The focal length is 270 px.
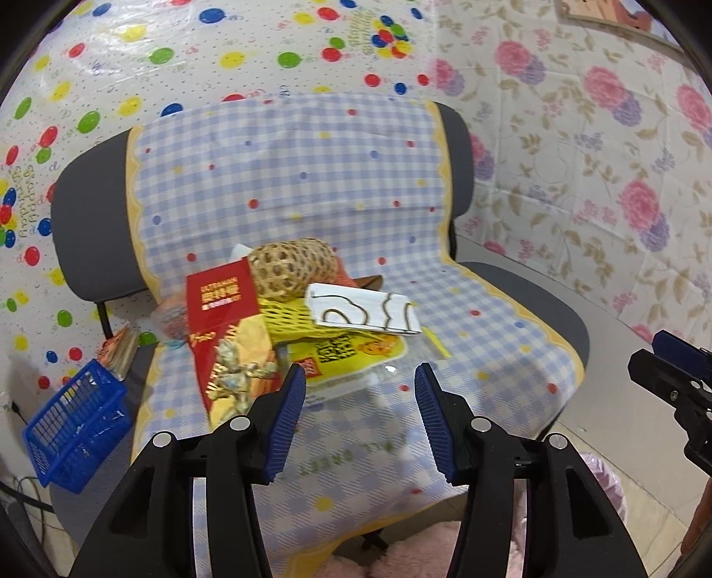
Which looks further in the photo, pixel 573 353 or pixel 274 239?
pixel 274 239

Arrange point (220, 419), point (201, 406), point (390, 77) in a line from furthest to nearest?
point (390, 77)
point (201, 406)
point (220, 419)

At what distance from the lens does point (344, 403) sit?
24.8 cm

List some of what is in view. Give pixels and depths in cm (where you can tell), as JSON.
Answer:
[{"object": "blue-and-white checked cloth", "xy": [312, 177], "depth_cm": 39.9}, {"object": "grey chair", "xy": [530, 293], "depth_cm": 42.5}, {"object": "pink trash bag", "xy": [612, 494]}, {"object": "yellow foam net", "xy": [285, 315]}, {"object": "tan mesh fruit net", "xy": [292, 264]}, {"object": "yellow snack wrapper", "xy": [352, 354], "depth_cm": 28.7}]

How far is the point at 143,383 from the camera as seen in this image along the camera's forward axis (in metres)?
0.280

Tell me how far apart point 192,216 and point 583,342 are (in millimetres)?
630

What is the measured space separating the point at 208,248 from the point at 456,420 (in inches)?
16.05

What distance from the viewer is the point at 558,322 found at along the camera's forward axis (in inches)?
13.93

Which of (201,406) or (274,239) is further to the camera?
(274,239)

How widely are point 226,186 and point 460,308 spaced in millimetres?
401

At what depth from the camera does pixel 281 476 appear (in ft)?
0.623

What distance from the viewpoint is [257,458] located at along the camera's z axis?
0.208 ft

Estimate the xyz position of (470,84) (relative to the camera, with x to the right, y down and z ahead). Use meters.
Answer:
(0.313, -0.614, 0.539)

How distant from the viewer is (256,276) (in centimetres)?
29.3

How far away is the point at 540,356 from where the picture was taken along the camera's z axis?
0.302 meters

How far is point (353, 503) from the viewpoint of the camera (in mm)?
171

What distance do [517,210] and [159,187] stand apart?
2.582ft

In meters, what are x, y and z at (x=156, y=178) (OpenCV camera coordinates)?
(-0.304, -0.188, 0.299)
